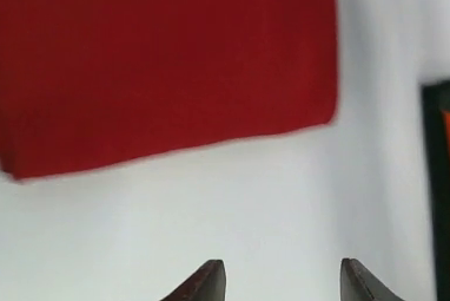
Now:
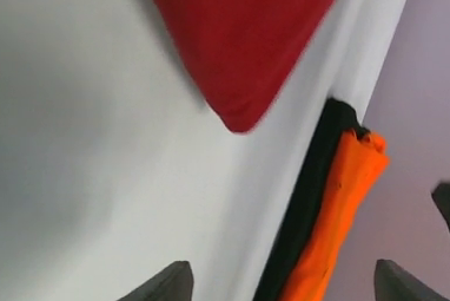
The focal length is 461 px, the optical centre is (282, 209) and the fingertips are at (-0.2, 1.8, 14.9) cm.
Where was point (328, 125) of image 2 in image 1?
[429, 109]
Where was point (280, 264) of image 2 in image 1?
[442, 221]
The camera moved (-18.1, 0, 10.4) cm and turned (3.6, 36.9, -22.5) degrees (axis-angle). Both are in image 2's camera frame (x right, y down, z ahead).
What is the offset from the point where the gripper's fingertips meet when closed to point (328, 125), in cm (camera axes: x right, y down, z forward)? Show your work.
Match in image 1: (429, 109)
Lens distortion: small
With the camera's turn undone = (429, 109) rotated by (-3.6, -36.9, 22.5) degrees = (151, 144)
Disparity in x = 151 - 328 = -177 px
Pixels from centre = 151 - 282 = -131 px
Depth = (focal length * move right - pixels from centre * move ahead) / disparity = (461 * (-18.1) - (-131) * 10.4) / (-177) = (-8344.1 - (-1362.4)) / (-177) = -6981.7 / (-177) = 39.4 cm
Right of the camera = (x - centre x) * depth / focal length = (328 - 282) * 39.4 / 461 = 3.9 cm
Down from the camera = (y - centre y) * depth / focal length = (125 - 209) * 39.4 / 461 = -7.2 cm
Offset = (right, down, depth) - fingertips = (3.9, -7.2, 39.4) - (-0.2, 1.8, 14.9) = (4.1, -9.0, 24.5) cm
Between the fingers? no
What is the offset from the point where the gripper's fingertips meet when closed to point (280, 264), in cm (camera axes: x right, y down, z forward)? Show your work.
Match in image 1: (442, 221)
Lens distortion: small
With the camera's turn undone = (442, 221) rotated by (-3.6, -36.9, 22.5) degrees = (119, 251)
Disparity in x = 119 - 280 = -161 px
Pixels from centre = 119 - 282 = -163 px
Depth = (focal length * move right - pixels from centre * move ahead) / disparity = (461 * (-18.1) - (-163) * 10.4) / (-161) = (-8344.1 - (-1695.2)) / (-161) = -6648.9 / (-161) = 41.3 cm
Right of the camera = (x - centre x) * depth / focal length = (280 - 282) * 41.3 / 461 = -0.2 cm
Down from the camera = (y - centre y) * depth / focal length = (264 - 209) * 41.3 / 461 = 4.9 cm
Offset = (right, down, depth) - fingertips = (-0.2, 4.9, 41.3) - (-0.2, 1.8, 14.9) = (0.0, 3.1, 26.4) cm
Between the fingers? no
